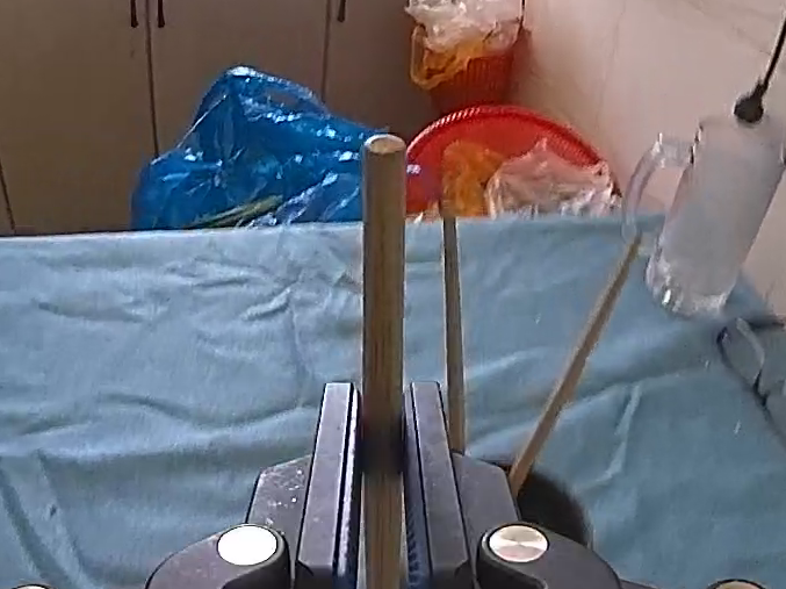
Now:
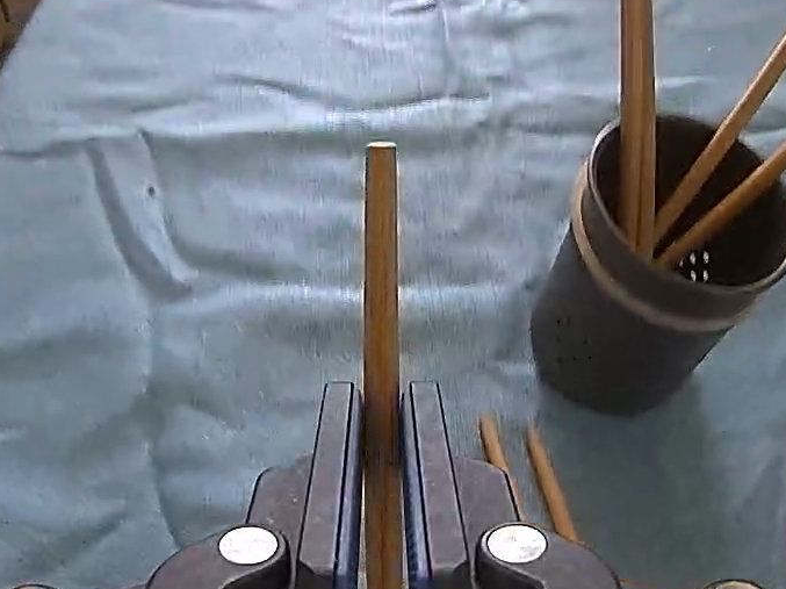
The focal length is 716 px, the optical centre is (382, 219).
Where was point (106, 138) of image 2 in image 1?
[7, 458]
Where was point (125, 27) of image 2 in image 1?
[12, 338]
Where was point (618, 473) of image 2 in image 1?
out of view
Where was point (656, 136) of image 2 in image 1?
hidden
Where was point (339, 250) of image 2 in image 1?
hidden
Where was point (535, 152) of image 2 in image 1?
hidden
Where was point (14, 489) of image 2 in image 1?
out of view
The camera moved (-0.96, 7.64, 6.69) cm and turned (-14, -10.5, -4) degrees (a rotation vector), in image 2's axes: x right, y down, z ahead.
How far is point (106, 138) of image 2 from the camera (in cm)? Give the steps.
Match in image 1: (7, 458)
Lens distortion: too large to triangulate
Depth by eye ≈ 36.8 cm
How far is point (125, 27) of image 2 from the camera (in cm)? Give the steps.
Match in image 1: (12, 338)
Lens distortion: too large to triangulate
Depth by eye ≈ 43.4 cm
